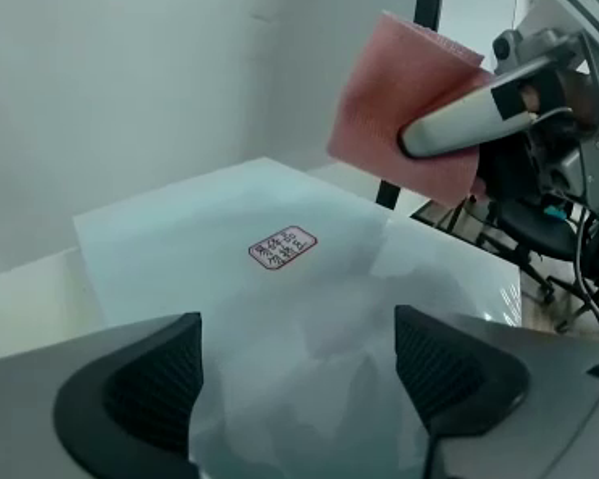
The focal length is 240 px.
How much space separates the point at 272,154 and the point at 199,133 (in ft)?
0.65

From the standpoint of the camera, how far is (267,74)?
0.45m

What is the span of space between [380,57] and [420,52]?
2.0 centimetres

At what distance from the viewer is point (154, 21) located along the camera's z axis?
25.8 cm

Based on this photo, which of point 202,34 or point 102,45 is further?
point 202,34

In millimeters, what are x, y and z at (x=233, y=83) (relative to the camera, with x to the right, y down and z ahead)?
(-133, -307, 411)

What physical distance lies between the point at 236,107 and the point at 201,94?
0.08 m

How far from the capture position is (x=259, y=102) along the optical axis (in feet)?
1.55

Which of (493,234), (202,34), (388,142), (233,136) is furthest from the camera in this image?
(493,234)

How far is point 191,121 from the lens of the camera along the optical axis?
404 mm

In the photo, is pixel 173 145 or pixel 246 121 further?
pixel 246 121

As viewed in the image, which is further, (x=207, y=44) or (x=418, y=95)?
(x=207, y=44)

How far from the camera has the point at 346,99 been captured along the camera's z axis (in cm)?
12.0

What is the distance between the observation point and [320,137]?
66.0 cm

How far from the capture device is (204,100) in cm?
39.6

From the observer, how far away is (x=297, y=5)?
1.266 ft

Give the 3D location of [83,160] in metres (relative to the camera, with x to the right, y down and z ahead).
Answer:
(-0.359, -0.117, 0.310)

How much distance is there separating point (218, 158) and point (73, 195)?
0.951 feet

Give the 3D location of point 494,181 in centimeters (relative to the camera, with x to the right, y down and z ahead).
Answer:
(13.0, -3.4, 13.4)

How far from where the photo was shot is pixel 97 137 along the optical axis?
0.31 meters

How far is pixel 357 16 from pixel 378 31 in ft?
2.17

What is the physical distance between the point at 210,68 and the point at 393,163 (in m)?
0.41

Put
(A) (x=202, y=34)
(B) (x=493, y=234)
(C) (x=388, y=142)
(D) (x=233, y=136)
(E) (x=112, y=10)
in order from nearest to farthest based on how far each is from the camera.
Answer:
(C) (x=388, y=142)
(E) (x=112, y=10)
(A) (x=202, y=34)
(D) (x=233, y=136)
(B) (x=493, y=234)
